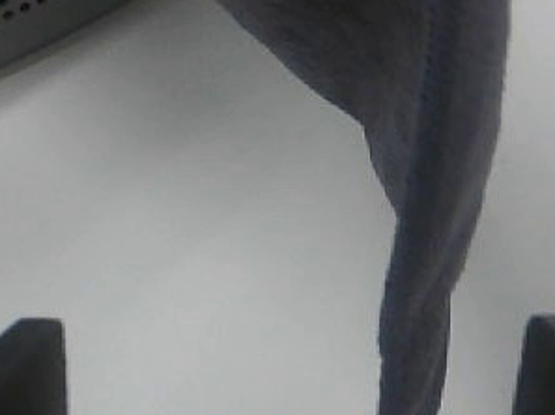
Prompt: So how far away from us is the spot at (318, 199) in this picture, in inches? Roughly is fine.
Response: Close to 18 inches.

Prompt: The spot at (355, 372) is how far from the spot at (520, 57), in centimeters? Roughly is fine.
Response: I'd say 22 centimeters.

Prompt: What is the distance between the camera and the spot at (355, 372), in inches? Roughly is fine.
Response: I'd estimate 16 inches.

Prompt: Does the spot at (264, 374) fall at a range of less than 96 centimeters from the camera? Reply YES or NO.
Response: YES.

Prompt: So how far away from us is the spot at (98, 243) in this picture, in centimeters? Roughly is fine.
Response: Somewhere near 47 centimeters.

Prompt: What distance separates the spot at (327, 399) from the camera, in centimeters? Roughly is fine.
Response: It's about 41 centimeters away.

